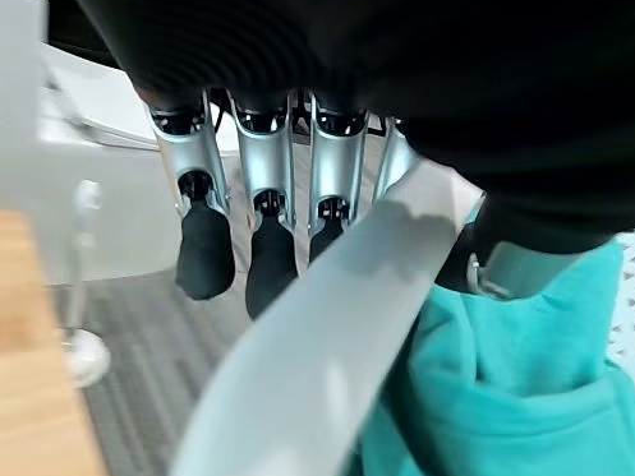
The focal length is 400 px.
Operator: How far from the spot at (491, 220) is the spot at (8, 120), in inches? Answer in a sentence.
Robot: The vector from the spot at (8, 120) to the spot at (491, 220) has a length of 30.2in.
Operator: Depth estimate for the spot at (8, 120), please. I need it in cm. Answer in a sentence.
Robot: From the lens, the spot at (8, 120) is about 62.9cm away.
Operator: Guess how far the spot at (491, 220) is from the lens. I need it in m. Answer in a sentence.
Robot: The spot at (491, 220) lies at roughly 0.082m from the camera.
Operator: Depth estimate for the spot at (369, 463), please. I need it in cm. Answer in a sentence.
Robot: The spot at (369, 463) is at a depth of 12.5cm.
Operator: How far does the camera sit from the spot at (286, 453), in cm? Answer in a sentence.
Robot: The spot at (286, 453) has a depth from the camera of 7.1cm.
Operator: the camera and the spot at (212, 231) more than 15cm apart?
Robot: Nope.
